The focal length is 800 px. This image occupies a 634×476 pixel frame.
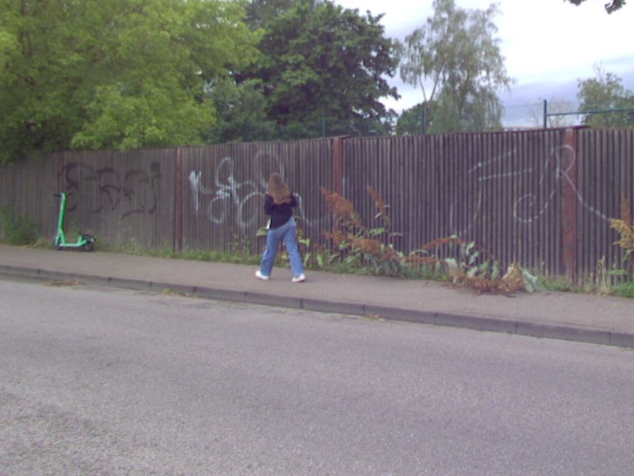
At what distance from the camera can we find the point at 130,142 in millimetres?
15478

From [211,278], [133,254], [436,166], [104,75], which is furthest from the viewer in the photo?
[104,75]

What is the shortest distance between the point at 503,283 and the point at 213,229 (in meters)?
6.15

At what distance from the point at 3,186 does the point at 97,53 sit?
379 centimetres

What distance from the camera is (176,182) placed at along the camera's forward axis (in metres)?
15.5

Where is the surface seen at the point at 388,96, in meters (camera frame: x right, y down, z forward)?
(6.42, -12.22, 69.74)

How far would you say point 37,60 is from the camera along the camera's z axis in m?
16.6

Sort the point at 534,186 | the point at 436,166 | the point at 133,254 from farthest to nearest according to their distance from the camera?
the point at 133,254 → the point at 436,166 → the point at 534,186

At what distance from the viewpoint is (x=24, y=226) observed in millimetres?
18141

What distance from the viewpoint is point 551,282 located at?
10233 mm

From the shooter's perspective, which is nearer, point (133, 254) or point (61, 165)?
point (133, 254)

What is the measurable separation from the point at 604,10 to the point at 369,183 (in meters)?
7.38

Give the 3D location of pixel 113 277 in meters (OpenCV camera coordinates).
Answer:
(-3.14, 0.56, 12.98)

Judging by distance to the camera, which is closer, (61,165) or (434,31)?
(61,165)

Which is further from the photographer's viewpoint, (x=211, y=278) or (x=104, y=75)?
(x=104, y=75)

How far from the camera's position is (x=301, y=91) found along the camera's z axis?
6828cm

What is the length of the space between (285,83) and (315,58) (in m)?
3.31

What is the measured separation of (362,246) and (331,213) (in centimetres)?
150

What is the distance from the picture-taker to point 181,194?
15473 mm

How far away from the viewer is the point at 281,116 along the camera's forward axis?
70.6 meters

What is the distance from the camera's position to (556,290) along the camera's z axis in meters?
10.1

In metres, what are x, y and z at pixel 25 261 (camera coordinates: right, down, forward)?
(-5.51, 0.38, 15.92)

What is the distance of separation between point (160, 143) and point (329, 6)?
50.2 metres
